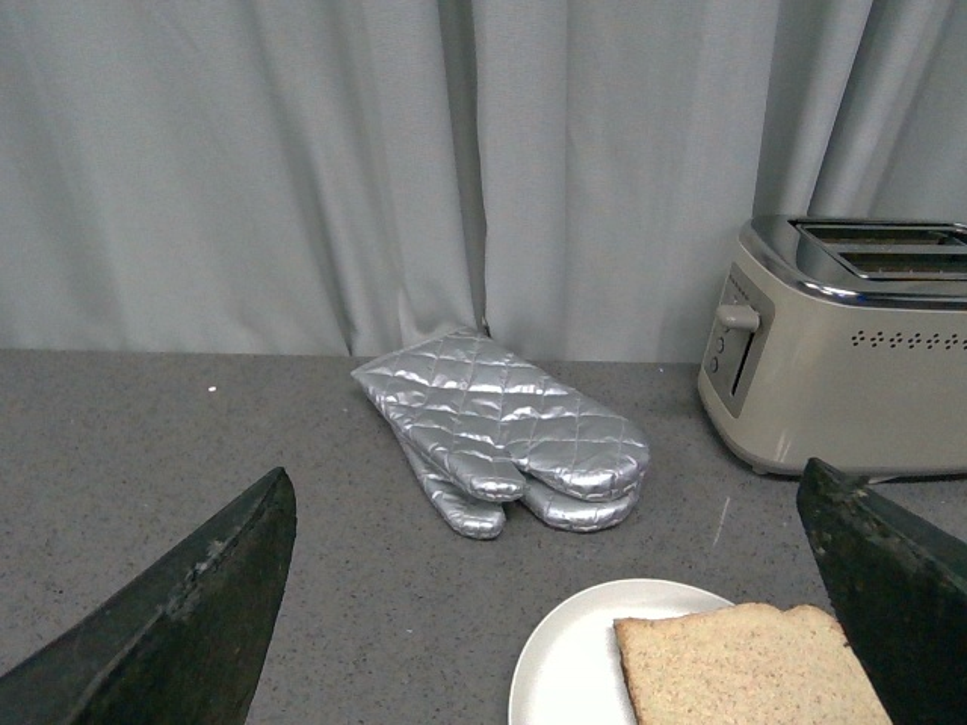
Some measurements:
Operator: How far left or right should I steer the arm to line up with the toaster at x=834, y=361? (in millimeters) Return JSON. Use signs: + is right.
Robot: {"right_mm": 250}
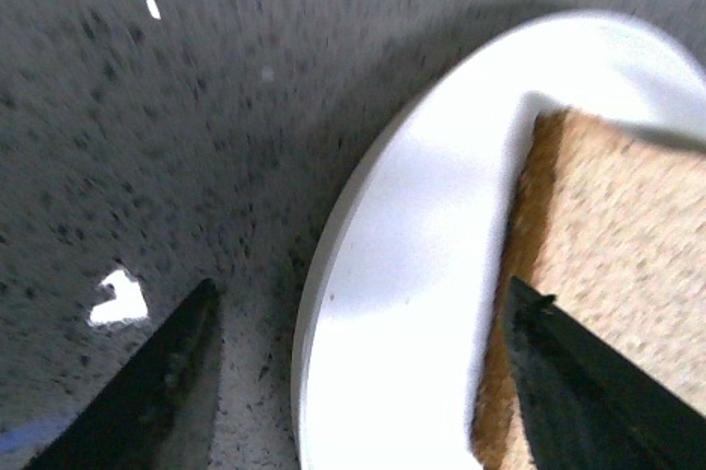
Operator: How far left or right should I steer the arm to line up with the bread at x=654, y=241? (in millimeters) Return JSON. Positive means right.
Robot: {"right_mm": 96}
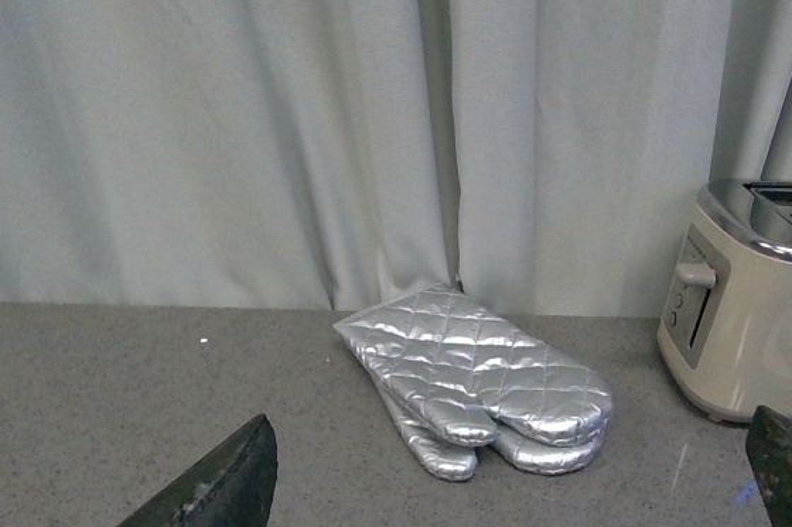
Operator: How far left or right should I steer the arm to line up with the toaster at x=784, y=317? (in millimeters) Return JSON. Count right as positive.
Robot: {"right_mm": 253}
